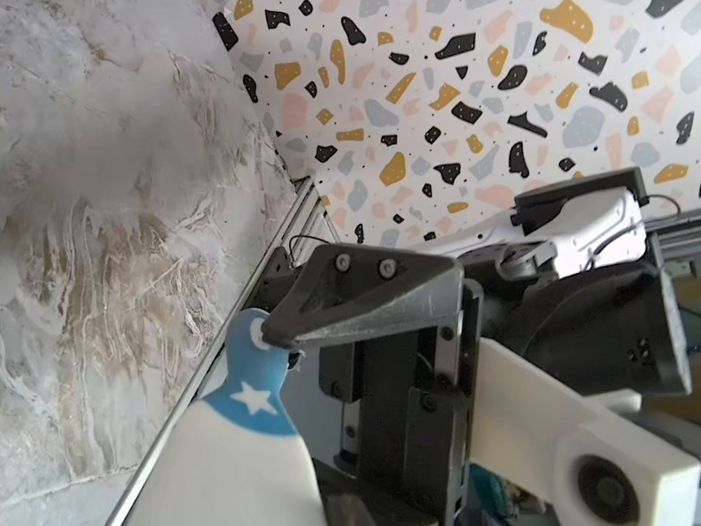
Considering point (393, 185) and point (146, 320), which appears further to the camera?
point (393, 185)

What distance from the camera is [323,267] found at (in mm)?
205

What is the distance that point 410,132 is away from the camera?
2.752ft

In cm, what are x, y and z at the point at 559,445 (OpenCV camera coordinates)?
(7.1, 6.0, 18.6)

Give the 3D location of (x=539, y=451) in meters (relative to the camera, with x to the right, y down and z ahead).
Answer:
(0.067, 0.065, 0.194)

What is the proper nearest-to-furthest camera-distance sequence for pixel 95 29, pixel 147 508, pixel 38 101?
1. pixel 147 508
2. pixel 38 101
3. pixel 95 29

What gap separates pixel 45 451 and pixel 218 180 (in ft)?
1.277

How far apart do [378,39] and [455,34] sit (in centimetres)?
11.3

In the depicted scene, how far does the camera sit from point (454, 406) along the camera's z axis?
0.661 ft

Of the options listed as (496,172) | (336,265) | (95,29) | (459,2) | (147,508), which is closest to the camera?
(147,508)

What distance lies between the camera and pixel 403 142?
2.781ft

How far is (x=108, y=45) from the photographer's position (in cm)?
49.4

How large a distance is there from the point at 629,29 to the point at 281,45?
490 millimetres

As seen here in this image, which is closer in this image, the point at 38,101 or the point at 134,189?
the point at 38,101

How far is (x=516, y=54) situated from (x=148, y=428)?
2.287 feet

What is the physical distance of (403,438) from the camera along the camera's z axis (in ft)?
0.704

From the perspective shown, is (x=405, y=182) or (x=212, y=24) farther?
(x=405, y=182)

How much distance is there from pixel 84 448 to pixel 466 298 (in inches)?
13.74

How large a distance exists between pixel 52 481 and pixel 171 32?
0.531 m

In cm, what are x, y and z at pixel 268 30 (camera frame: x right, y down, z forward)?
(-14.2, -36.6, 77.6)

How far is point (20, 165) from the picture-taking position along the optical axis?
0.368 metres

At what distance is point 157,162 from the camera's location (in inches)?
20.74

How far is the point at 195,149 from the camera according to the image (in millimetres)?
598
